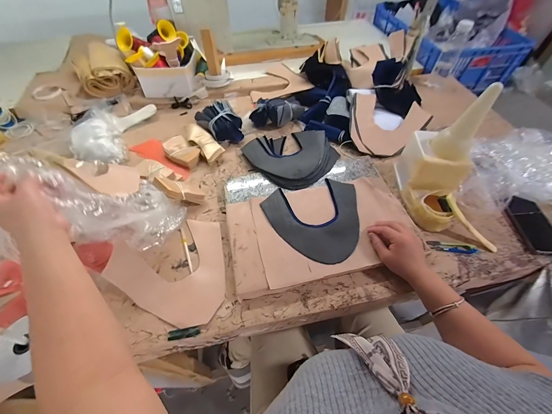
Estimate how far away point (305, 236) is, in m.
0.554
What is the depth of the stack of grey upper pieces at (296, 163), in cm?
68.4
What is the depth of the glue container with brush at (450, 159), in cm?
51.9
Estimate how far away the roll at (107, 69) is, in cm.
86.9
